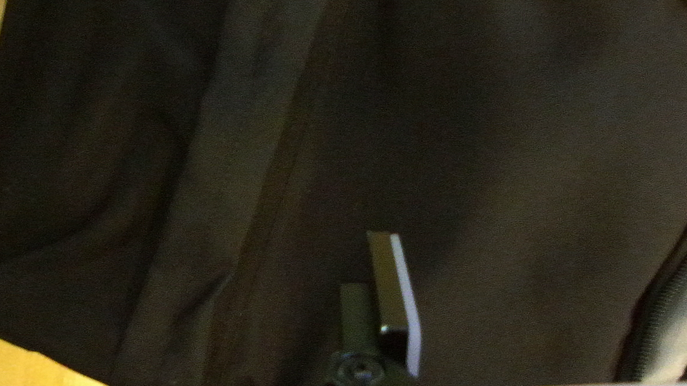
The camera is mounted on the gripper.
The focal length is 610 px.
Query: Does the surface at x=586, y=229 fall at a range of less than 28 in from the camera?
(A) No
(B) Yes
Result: B
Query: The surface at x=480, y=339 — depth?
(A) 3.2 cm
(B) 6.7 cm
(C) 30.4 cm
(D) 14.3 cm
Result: C
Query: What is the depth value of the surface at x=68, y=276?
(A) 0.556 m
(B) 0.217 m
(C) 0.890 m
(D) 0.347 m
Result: D
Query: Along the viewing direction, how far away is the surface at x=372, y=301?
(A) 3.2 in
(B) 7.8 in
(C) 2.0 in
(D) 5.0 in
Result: D
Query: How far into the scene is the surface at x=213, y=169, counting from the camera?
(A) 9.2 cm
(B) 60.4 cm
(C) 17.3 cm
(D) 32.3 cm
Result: D
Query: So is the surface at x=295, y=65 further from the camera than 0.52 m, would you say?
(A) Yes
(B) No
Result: B
